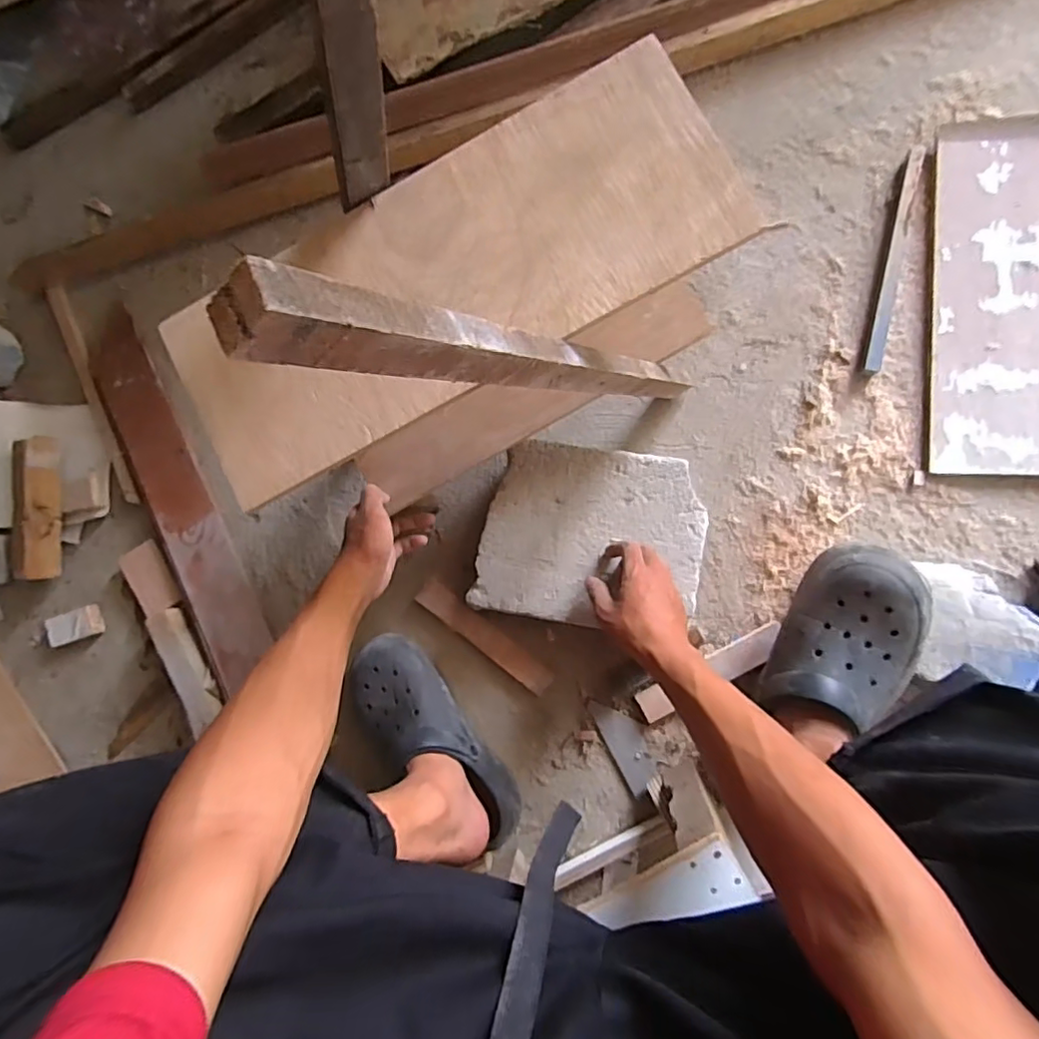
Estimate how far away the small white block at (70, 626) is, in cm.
79.6
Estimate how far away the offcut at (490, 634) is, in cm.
71.7
